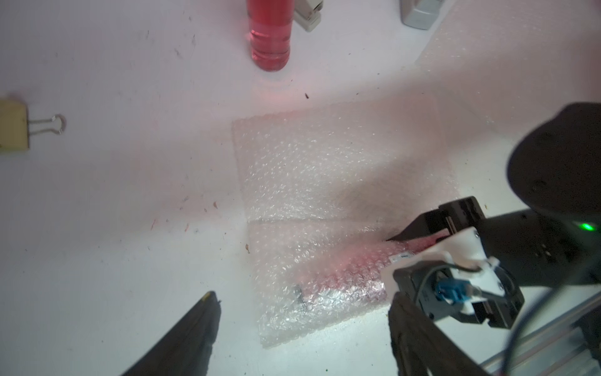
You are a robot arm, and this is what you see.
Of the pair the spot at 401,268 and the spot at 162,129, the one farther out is the spot at 162,129.
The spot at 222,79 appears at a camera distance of 11.1 in.
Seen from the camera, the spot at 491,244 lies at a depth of 6.9 in.
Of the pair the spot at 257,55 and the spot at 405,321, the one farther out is the spot at 257,55.
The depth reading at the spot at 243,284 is 9.8 in.
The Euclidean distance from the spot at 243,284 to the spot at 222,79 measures 9.7 in.
